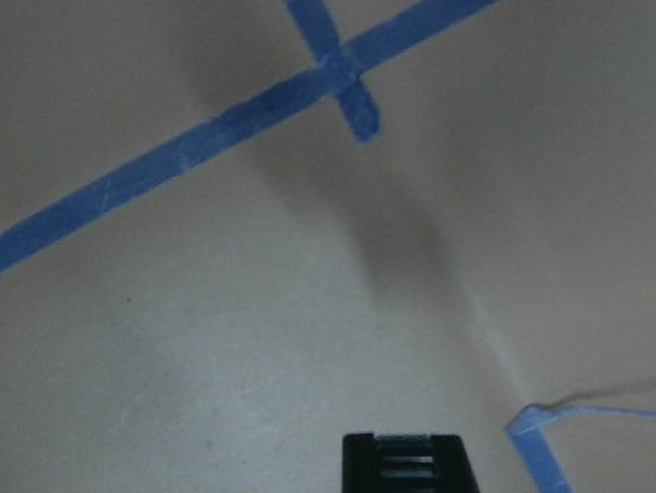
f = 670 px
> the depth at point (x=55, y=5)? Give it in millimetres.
approx. 187 mm
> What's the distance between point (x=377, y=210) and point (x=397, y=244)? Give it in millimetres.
approx. 12 mm
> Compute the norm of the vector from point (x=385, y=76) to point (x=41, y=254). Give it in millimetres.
approx. 115 mm
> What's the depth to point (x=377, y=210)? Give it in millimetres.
approx. 202 mm
